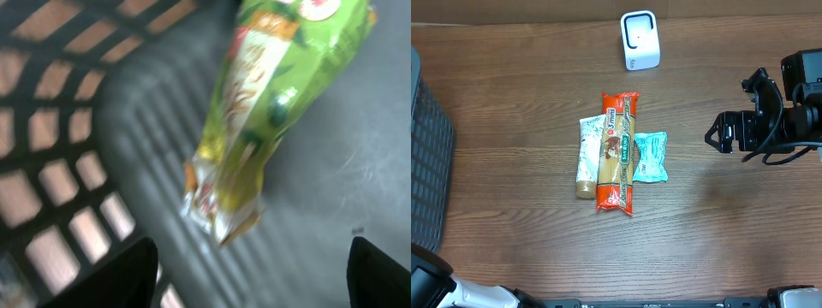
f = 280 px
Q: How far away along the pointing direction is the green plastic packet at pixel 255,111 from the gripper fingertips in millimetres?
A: 35 millimeters
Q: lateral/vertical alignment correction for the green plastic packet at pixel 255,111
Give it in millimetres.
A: right by 4 millimeters, up by 39 millimeters
